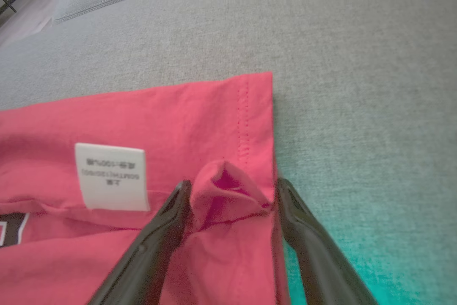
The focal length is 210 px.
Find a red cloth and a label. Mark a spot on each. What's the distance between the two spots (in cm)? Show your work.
Red cloth: pixel (199, 124), depth ≈ 10.6 cm
Label: pixel (110, 165), depth ≈ 8.1 cm
Gap across the image ≈ 3.8 cm
Depth gap = 10.6 - 8.1 = 2.5 cm
Straight-line distance = √(gap across the image² + depth gap²) = √(3.8² + 2.5²) = 4.5 cm
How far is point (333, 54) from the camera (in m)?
0.124
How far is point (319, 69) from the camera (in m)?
0.121
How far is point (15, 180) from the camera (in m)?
0.112
